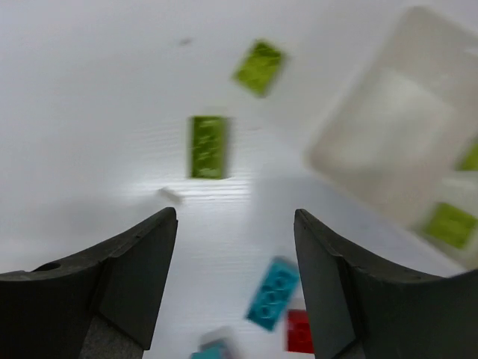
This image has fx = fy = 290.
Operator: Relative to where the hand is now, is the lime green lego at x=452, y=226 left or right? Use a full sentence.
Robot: The lime green lego at x=452, y=226 lies to the gripper's right.
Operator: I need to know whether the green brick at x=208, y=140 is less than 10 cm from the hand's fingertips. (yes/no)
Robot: no
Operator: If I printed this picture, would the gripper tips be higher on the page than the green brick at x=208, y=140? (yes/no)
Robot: No.
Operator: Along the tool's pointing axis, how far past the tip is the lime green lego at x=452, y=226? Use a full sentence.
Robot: The approach depth from the fingertips to the lime green lego at x=452, y=226 is about 6.5 cm.
